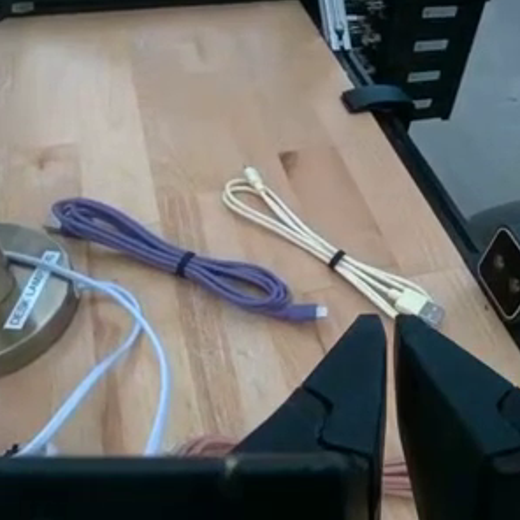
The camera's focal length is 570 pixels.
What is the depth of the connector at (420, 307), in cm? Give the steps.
Physical size ≈ 2.9 cm
Edge pixels: (398, 298), (444, 317)
Size in pixels = sqrt((444 - 398)^2 + (317 - 298)^2) = 50 px
Depth = focal length * physical size / size in pixels = 570 * 2.9 / 50 = 33.1 cm
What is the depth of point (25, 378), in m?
0.292
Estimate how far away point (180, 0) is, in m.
0.575
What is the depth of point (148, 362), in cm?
30.5
